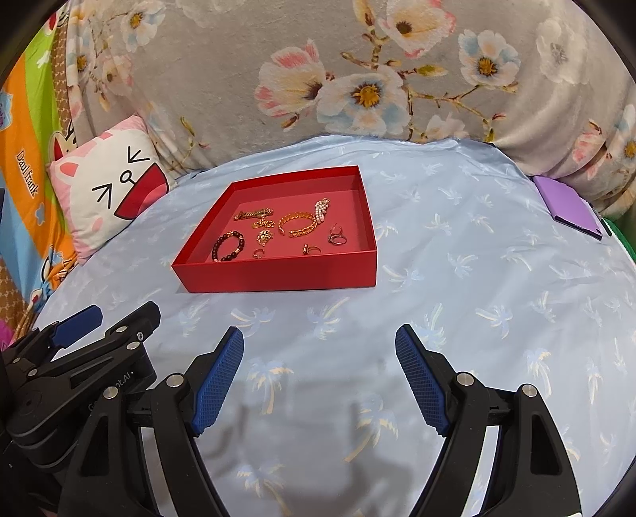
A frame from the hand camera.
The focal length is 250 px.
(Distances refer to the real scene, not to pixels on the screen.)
Tell me the distance between the spot at column 151, row 146 and the spot at column 125, row 312.
56.0 cm.
Tell me the distance between the spot at column 288, row 444 and the spot at column 309, row 307.
14.3 cm.
Tell me the distance between the spot at column 500, row 403 and the spot at column 254, row 293.
26.4 cm.
depth of the spot at column 119, row 202
47.0 cm.
